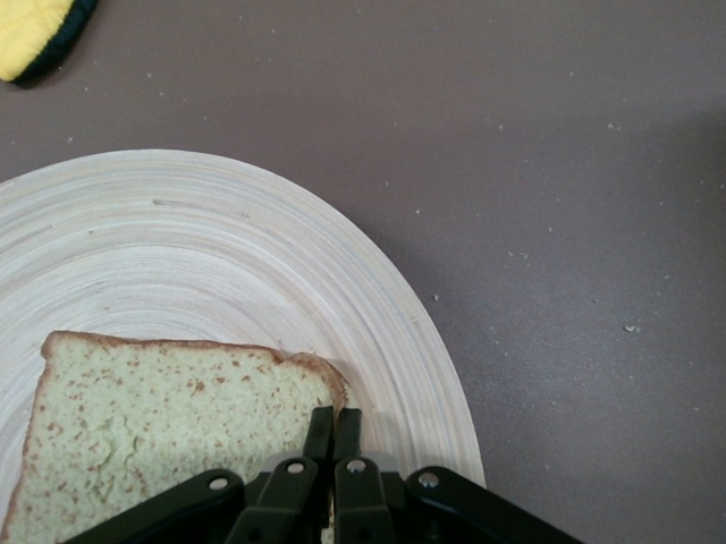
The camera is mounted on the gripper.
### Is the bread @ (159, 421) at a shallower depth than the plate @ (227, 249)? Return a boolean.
True

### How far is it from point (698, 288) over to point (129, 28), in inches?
14.2 inches

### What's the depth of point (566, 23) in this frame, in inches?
9.6 inches

